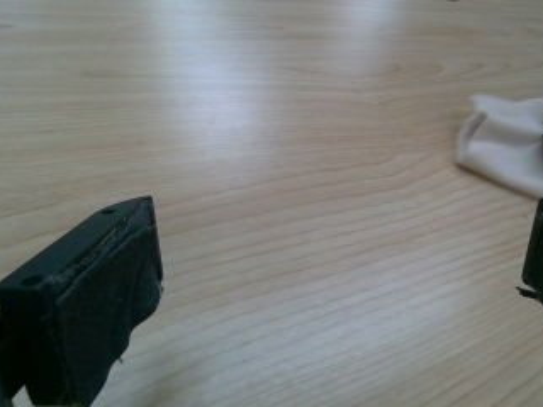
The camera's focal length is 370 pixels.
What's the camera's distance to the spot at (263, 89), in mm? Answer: It's about 224 mm away.
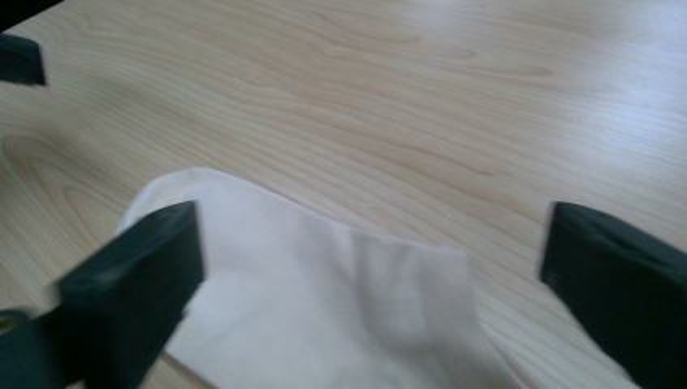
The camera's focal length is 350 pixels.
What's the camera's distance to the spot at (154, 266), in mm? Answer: It's about 67 mm away.
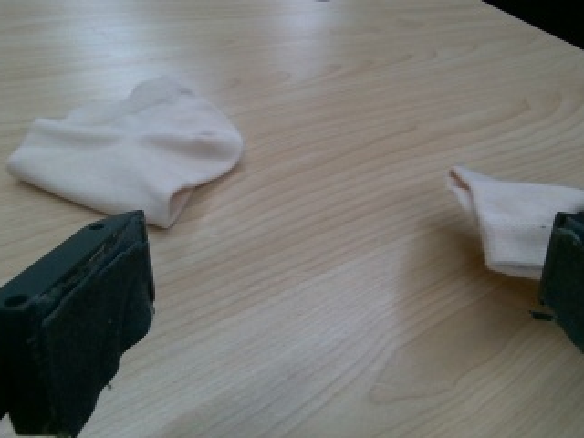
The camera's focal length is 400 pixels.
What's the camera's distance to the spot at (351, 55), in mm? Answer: It's about 348 mm away.
